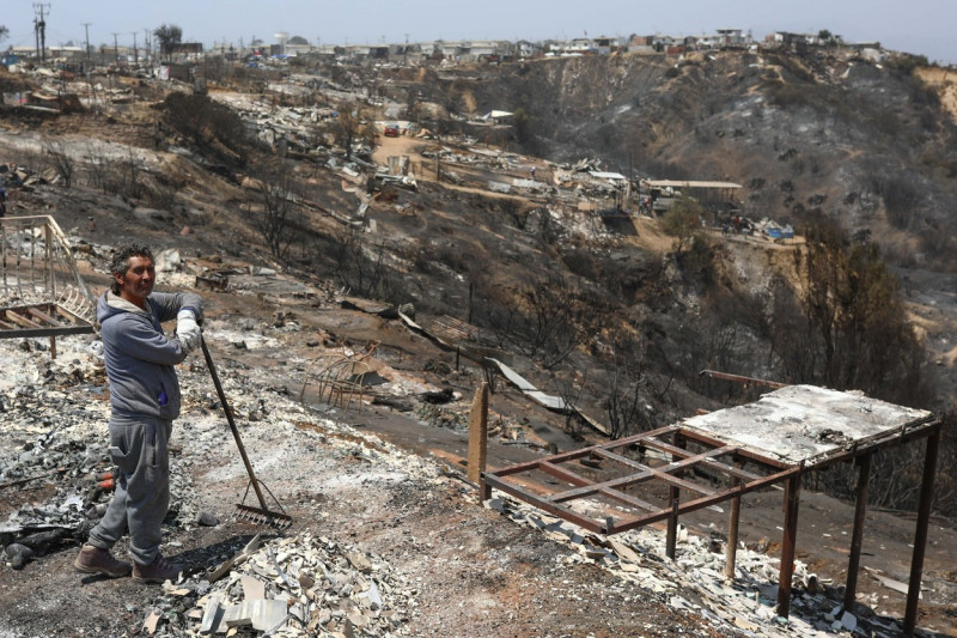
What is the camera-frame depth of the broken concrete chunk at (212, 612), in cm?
391.0
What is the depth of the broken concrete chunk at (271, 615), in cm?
388.1
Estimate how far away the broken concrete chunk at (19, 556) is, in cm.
440.2
